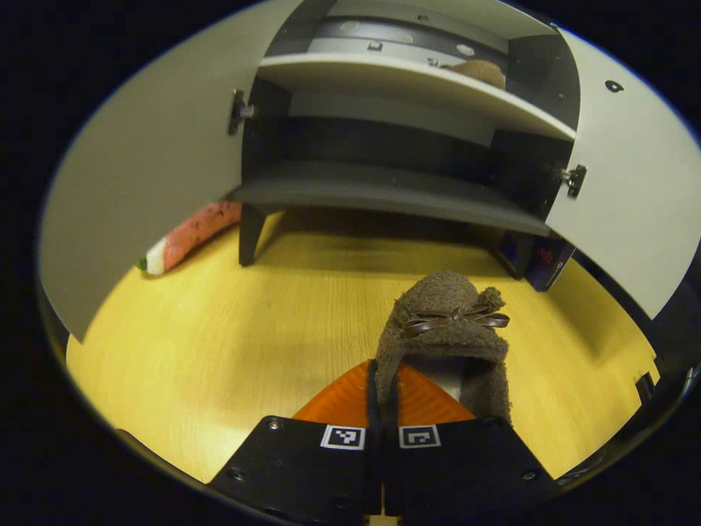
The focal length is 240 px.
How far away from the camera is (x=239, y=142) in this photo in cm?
19.4

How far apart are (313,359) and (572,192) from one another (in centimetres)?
40.0

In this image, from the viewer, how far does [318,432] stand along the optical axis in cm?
6.3

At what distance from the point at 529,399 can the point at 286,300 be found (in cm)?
30.2

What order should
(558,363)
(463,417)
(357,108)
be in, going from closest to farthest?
(463,417) → (558,363) → (357,108)

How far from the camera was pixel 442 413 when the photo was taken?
78mm

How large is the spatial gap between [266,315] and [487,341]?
211mm

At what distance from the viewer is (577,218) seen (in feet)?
0.636

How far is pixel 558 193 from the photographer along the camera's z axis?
0.224m

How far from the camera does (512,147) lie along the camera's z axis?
0.316 m

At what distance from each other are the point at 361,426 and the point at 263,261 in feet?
0.924

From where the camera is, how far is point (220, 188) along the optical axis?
0.187 metres

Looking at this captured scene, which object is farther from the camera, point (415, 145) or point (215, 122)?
point (415, 145)

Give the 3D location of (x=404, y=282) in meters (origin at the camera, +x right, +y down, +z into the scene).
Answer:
(0.071, 0.029, 0.303)

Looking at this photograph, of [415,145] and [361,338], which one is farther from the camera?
[415,145]

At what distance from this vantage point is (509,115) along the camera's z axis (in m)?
0.212

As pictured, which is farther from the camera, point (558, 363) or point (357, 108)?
point (357, 108)

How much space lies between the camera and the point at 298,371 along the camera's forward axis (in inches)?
7.27

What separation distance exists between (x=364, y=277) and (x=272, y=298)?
12.0 cm

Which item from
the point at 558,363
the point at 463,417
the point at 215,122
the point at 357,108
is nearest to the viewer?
the point at 463,417

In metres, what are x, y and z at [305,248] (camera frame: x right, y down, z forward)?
(-0.069, -0.026, 0.350)

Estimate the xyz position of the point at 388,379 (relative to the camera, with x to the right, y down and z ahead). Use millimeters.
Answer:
(19, 72, 112)

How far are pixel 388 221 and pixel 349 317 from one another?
0.268 m
